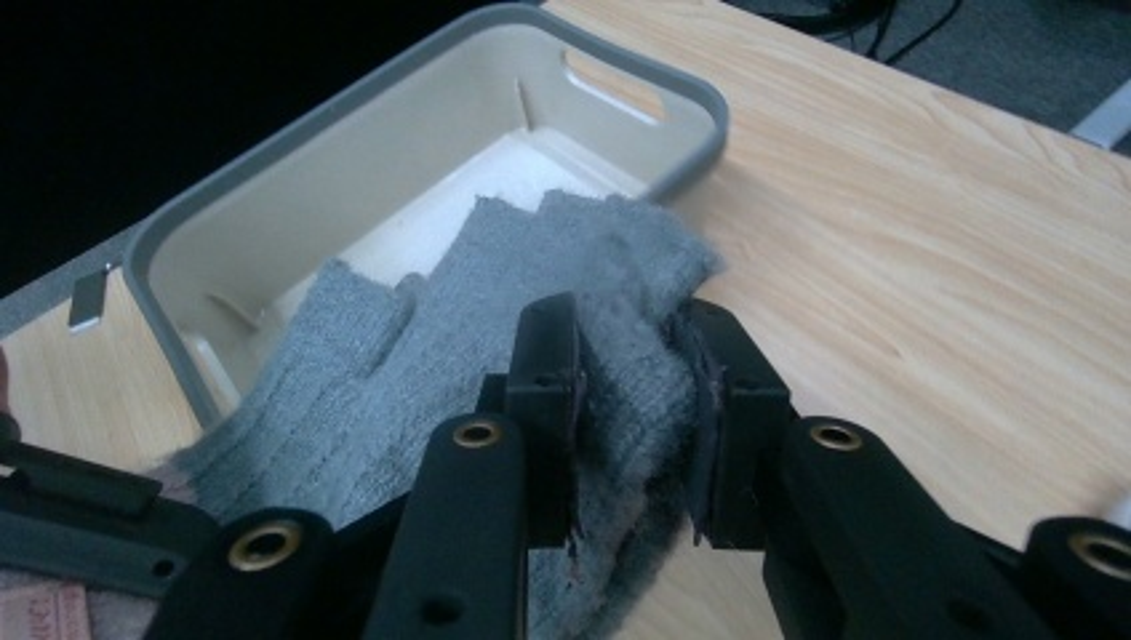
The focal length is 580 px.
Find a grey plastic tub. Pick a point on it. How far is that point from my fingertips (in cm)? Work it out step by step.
Where the fingertips would meet: pixel (610, 353), depth ≈ 11.2 cm
Grey plastic tub: pixel (516, 110), depth ≈ 40.4 cm
Ahead = object depth - fingertip depth = 40.4 - 11.2 = 29.2 cm
Right of the fingertips ≈ -4.3 cm
Down from the fingertips ≈ -15.2 cm
Distance = √(ahead² + right² + down²) = √(29.2² + (-4.3)² + (-15.2)²) = 33.2 cm
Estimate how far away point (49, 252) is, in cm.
89.4
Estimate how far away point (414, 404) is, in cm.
12.0
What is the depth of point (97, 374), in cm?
35.8
